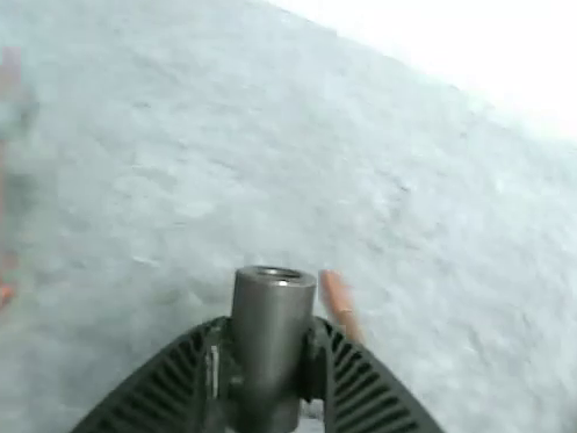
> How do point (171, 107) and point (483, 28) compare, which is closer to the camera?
point (171, 107)
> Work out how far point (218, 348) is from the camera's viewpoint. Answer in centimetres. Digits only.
11.4
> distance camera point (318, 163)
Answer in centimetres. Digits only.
32.6
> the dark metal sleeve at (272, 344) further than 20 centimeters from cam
no
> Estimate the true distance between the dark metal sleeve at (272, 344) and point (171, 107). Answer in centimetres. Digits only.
25.5
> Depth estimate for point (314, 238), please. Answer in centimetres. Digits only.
27.5
